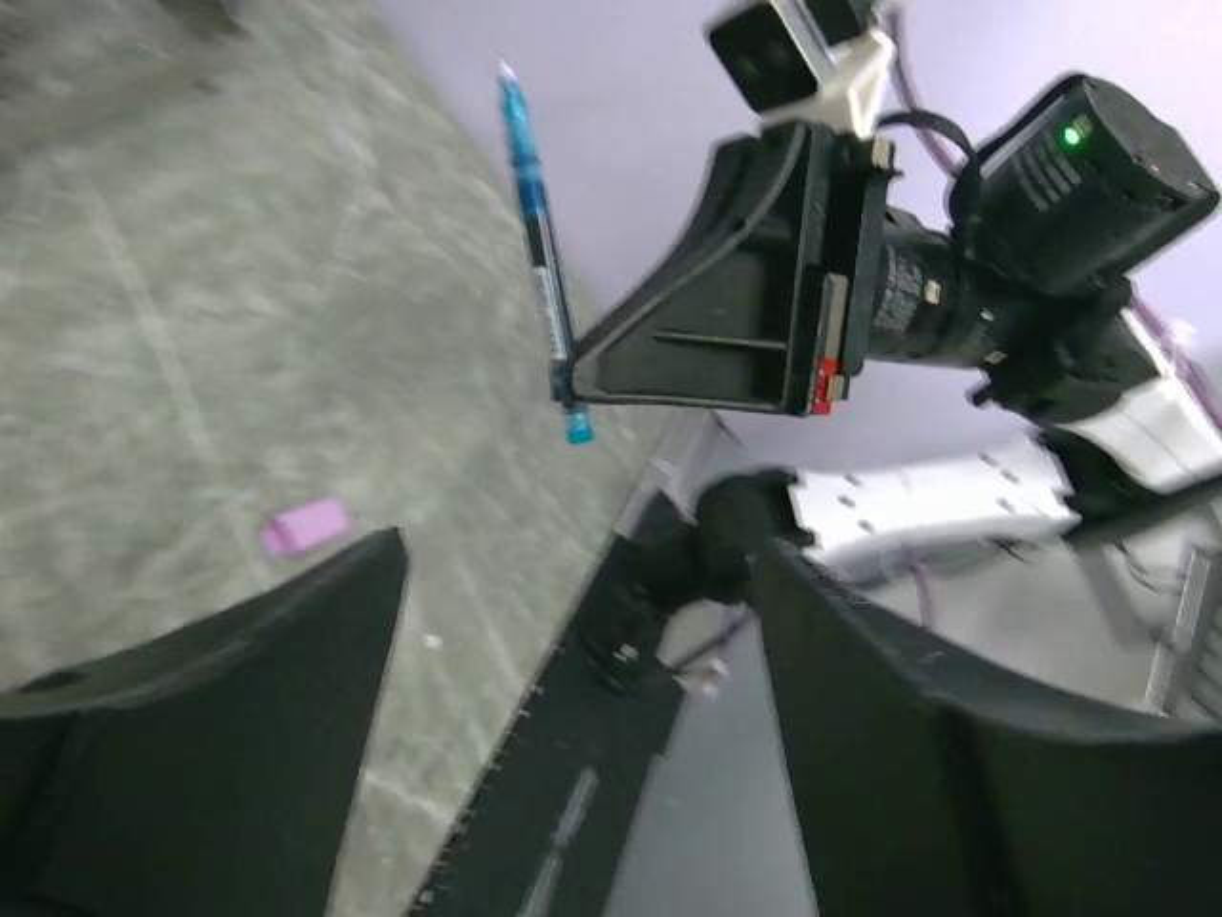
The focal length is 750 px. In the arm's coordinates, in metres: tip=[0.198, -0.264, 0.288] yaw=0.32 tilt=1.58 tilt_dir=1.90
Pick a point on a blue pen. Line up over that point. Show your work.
Blue pen: at (524, 157)
Where the gripper would land: (106, 810)
Offset right in the picture ~ -0.024 m (measured parallel to the ground, though from here the point appears right of the landing spot)
Offset up in the picture ~ 0.130 m
Picture right, in the arm's axes = (cos(yaw), sin(yaw)) = (cos(0.32), sin(0.32)) = (0.949, 0.315)
Picture up, in the arm's axes = (-sin(yaw), cos(yaw)) = (-0.315, 0.949)
Move = offset right * picture right + offset up * picture up = -0.024 * (0.949, 0.315) + 0.130 * (-0.315, 0.949) = (-0.064, 0.116) m
New position = tip + move = (0.198, -0.264) + (-0.064, 0.116) = (0.134, -0.148) m
Length of the move = sqrt((-0.064)**2 + 0.116**2) = 0.132 m
Lined up before moving (within 0.02 m)? 0.132 >= 0.02, so no
